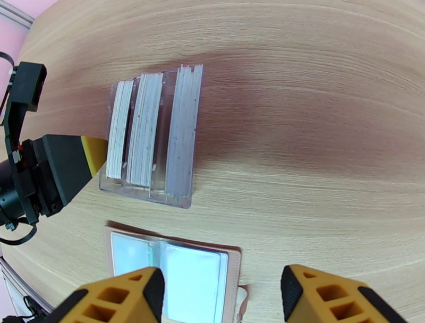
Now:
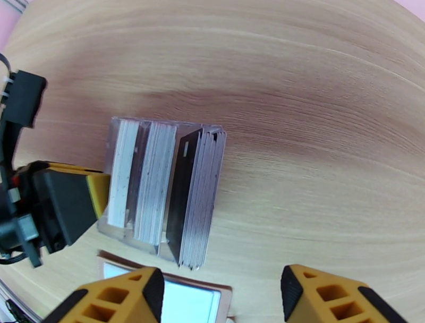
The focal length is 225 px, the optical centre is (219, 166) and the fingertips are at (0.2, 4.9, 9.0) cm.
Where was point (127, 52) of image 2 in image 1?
[127, 38]
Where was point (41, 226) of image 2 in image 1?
[39, 187]
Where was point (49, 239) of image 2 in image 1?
[46, 201]
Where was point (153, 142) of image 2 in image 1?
[143, 88]
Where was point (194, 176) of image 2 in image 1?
[175, 104]
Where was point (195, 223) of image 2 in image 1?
[178, 148]
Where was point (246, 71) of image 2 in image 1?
[234, 34]
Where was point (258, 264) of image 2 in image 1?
[267, 218]
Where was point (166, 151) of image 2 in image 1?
[154, 93]
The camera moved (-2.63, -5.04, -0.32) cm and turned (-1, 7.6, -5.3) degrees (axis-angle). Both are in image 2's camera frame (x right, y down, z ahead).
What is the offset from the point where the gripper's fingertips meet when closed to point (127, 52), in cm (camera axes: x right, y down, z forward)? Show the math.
Match in image 1: (127, 38)
Lens distortion: too large to triangulate
Estimated depth ≈ 22.3 cm
Right of the camera ≈ -11.1 cm
Down from the camera ≈ -13.6 cm
Offset = (right, down, depth) − fingertips = (-11.1, -13.6, 22.3) − (0.2, 4.9, 9.0) = (-11.3, -18.5, 13.3) cm
Between the fingers? no
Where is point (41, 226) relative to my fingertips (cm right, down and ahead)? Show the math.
Match in image 1: (39, 187)
Lens distortion: too large to triangulate
Estimated depth ≈ 11.7 cm
Right of the camera ≈ -13.2 cm
Down from the camera ≈ 4.4 cm
Offset = (right, down, depth) − fingertips = (-13.2, 4.4, 11.7) − (0.2, 4.9, 9.0) = (-13.4, -0.5, 2.7) cm
Between the fingers? no
